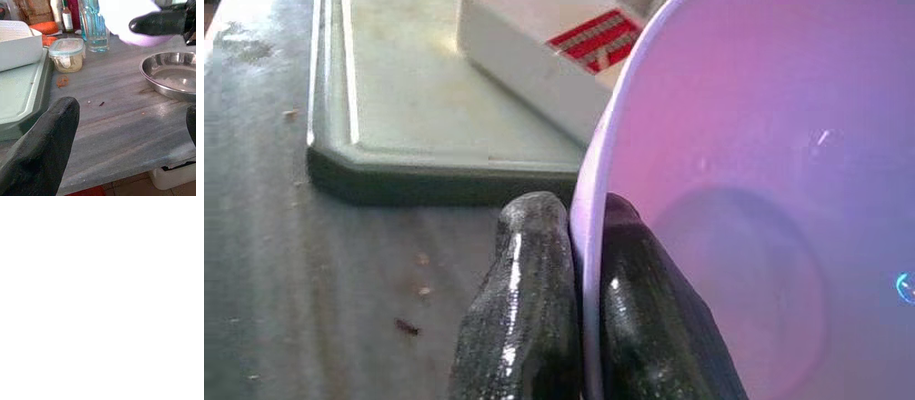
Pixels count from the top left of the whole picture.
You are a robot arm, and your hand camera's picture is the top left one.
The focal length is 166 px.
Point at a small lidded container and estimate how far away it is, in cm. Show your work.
Pixel: (67, 53)
Opposite edges: (49, 55), (85, 55)
Size in pixels = 85 - 49 = 36 px
True size ≈ 6.6 cm
Distance from the camera = focal length × true size / size in pixels = 166 × 6.6 / 36 = 30.4 cm
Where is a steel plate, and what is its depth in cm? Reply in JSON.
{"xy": [191, 76], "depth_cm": 29.4}
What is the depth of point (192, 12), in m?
0.164
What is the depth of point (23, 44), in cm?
27.9
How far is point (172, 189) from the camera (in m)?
0.828
